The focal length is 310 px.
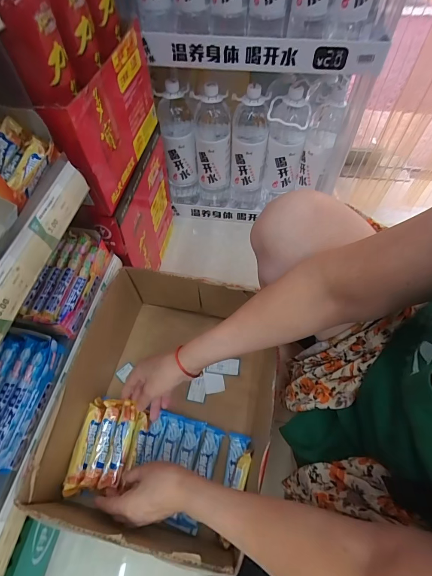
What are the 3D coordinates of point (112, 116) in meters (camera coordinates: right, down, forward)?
(-0.153, -0.253, 0.460)

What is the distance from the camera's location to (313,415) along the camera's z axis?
17.84 inches

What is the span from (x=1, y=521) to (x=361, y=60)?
88.2cm

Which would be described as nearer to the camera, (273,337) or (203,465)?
(273,337)

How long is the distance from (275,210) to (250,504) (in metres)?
0.316

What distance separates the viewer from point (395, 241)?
0.866 feet

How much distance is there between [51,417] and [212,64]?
0.666 meters

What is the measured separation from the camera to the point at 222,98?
2.280ft

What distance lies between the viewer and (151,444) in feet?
1.677

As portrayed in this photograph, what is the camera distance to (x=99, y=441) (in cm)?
47.9

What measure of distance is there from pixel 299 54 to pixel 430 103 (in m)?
0.290

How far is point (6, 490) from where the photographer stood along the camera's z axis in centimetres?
40.1

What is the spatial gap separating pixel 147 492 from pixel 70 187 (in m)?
0.382

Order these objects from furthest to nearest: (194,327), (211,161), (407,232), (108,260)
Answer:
(211,161) → (194,327) → (108,260) → (407,232)

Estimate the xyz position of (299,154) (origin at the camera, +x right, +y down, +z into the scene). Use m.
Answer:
(0.203, -0.326, 0.760)

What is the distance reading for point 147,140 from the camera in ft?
1.987

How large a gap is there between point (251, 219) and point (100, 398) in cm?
62.8

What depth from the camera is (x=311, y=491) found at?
387 millimetres

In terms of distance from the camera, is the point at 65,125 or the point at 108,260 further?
the point at 108,260

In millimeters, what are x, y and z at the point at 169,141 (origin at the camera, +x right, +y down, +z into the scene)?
(-112, -355, 755)

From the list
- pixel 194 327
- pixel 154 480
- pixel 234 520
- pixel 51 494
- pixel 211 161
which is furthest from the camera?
pixel 211 161

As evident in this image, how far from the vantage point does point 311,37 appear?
554mm

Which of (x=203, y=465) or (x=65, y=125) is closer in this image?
(x=65, y=125)
